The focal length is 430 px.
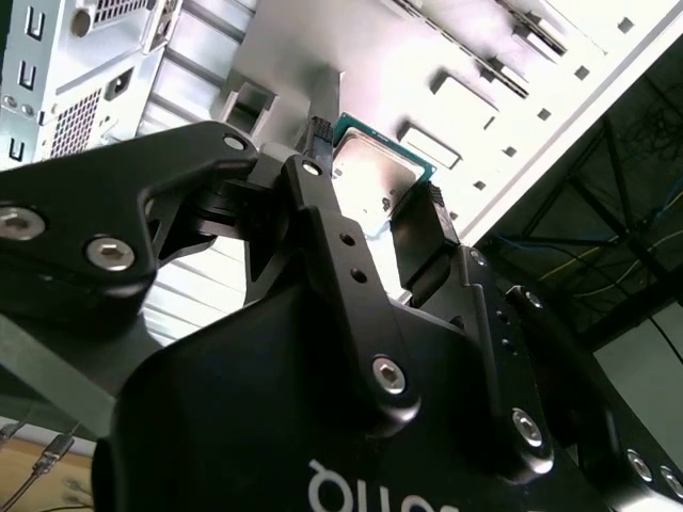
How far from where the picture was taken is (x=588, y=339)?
4.459 ft

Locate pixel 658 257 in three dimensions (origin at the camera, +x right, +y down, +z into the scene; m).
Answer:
(1.152, 0.012, 1.505)

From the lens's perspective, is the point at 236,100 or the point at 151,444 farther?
the point at 236,100

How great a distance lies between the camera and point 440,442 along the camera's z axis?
2.82 inches

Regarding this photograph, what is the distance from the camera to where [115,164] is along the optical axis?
80 millimetres

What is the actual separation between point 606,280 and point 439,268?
1723 mm

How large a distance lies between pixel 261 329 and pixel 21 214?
0.132 ft

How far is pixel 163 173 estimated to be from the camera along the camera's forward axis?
0.09 meters

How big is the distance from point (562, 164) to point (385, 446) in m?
1.40

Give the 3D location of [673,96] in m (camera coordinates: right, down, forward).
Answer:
(0.931, -0.439, 1.162)

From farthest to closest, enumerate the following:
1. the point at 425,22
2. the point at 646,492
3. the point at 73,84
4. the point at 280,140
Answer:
the point at 280,140, the point at 425,22, the point at 73,84, the point at 646,492

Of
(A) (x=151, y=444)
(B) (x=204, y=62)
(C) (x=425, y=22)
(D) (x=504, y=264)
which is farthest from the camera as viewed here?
(D) (x=504, y=264)

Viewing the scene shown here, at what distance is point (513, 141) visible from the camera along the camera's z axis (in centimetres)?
37.2

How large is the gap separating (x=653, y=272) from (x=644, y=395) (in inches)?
15.10

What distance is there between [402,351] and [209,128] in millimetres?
74

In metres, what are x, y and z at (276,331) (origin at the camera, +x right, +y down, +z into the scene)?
(-0.011, 0.013, 0.074)

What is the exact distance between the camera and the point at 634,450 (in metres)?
0.09

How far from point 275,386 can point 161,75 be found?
34.2 cm

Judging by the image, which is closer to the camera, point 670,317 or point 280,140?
point 280,140

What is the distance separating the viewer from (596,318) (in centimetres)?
167.8

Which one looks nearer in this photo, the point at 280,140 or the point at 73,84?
the point at 73,84

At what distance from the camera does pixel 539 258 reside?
1482mm

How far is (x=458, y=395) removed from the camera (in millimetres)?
82
